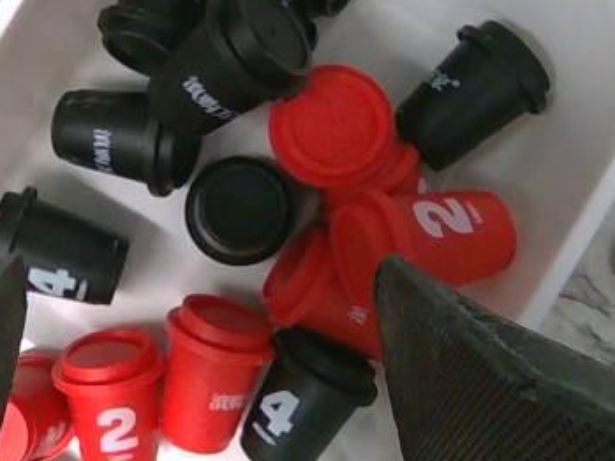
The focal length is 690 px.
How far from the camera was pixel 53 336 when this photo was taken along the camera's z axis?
0.782ft

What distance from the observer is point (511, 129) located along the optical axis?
0.792 feet

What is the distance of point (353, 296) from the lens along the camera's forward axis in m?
0.207

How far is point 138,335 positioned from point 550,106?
0.152 m

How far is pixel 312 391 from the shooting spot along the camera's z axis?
0.702 feet

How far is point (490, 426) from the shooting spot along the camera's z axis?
95 millimetres

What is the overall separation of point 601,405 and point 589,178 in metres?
0.125

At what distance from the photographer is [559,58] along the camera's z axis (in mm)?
221

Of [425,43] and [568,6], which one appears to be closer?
[568,6]

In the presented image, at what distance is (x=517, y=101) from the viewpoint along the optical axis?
0.725ft

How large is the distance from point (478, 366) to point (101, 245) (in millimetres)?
143

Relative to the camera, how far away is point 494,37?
8.58 inches

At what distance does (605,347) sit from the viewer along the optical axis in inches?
10.09

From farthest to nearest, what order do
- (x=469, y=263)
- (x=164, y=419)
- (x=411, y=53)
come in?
(x=411, y=53) > (x=164, y=419) > (x=469, y=263)

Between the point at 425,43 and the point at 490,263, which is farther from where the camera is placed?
the point at 425,43

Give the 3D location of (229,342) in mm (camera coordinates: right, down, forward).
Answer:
(-24, 34, 211)

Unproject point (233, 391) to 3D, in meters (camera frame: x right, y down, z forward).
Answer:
(-0.023, 0.050, 0.216)

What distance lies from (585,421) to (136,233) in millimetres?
188

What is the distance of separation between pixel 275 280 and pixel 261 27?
84 millimetres

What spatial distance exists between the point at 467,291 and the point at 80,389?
0.121 metres

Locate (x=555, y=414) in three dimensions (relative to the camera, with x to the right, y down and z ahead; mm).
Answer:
(26, 19, 78)

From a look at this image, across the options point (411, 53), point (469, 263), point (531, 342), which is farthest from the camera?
point (411, 53)
